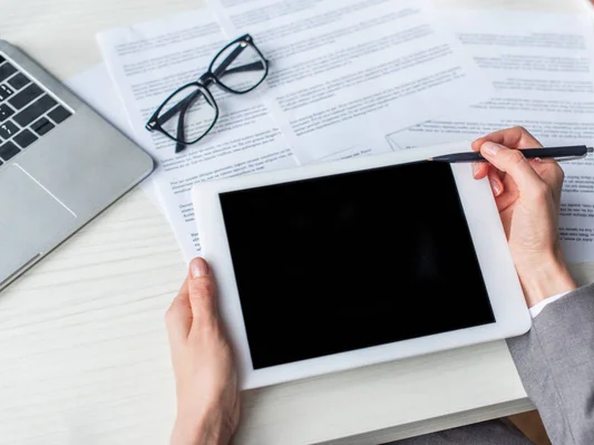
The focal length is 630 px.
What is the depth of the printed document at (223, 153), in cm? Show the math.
Endpoints: (106, 31), (200, 254)
Real size ≈ 28.5 cm
Apparent size = sqrt((200 - 106)^2 + (254 - 31)^2) = 242 px
Depth = focal length * real size / apparent size = 630 * 28.5 / 242 = 74.2 cm
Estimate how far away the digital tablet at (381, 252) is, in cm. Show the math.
Endpoints: (217, 290), (504, 232)
Real size ≈ 28.0 cm
Apparent size = sqrt((504 - 217)^2 + (290 - 232)^2) = 293 px
Depth = focal length * real size / apparent size = 630 * 28.0 / 293 = 60.2 cm
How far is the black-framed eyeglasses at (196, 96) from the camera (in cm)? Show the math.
Endpoints: (148, 131), (253, 39)
Real size ≈ 16.5 cm
Apparent size = sqrt((253 - 148)^2 + (131 - 39)^2) = 140 px
Depth = focal length * real size / apparent size = 630 * 16.5 / 140 = 74.2 cm
